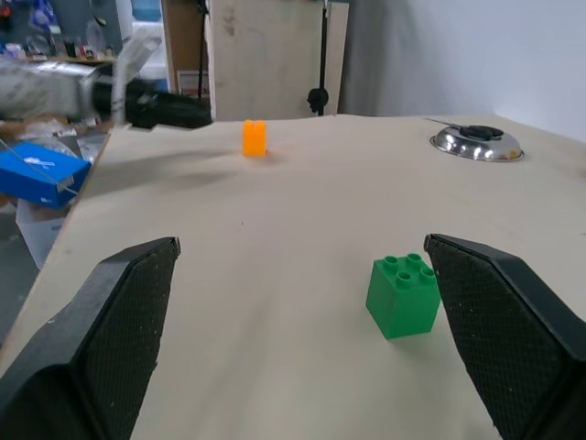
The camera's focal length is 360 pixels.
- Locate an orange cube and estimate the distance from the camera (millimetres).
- [254, 137], 488 millimeters
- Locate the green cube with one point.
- [403, 296]
